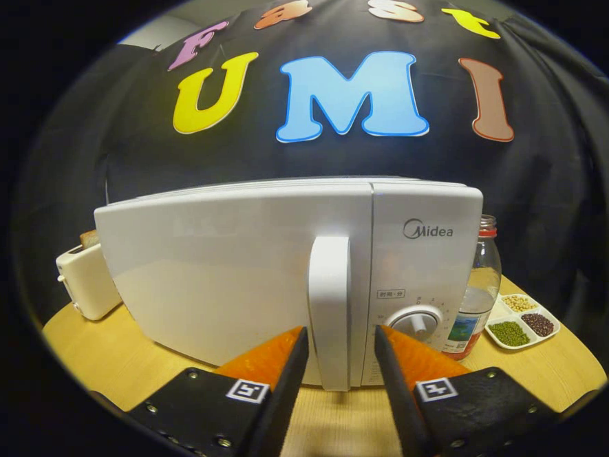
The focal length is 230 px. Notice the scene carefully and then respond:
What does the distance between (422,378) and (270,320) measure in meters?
0.11

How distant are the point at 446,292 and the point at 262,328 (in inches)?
5.30

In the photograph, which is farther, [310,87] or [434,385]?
[310,87]

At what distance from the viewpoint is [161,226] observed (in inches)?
5.59

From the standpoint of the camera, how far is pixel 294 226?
123mm

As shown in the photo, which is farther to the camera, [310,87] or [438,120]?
[310,87]

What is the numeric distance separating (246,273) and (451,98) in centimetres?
56.6

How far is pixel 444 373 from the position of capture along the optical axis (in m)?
0.06

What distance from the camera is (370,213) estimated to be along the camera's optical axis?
0.374ft

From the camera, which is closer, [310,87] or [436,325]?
[436,325]

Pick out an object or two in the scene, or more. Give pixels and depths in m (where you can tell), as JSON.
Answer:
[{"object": "white microwave", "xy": [283, 272], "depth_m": 0.133}, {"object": "toaster", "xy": [85, 279]}, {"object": "tall vertical door handle", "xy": [329, 307], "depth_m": 0.105}, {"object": "round wooden bench", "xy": [104, 355]}, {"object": "round dial", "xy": [415, 322], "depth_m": 0.125}, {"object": "clear bottle", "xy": [479, 286]}]

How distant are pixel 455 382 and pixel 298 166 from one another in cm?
51.9

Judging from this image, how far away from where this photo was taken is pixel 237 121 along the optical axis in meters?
0.52

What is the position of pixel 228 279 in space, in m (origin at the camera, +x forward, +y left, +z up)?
(0.142, 0.052, -0.037)

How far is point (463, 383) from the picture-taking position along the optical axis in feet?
0.15

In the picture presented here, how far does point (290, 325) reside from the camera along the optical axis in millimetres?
144

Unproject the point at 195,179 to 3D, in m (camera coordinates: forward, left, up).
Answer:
(0.586, 0.321, 0.161)

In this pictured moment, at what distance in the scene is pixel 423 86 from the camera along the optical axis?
362 millimetres
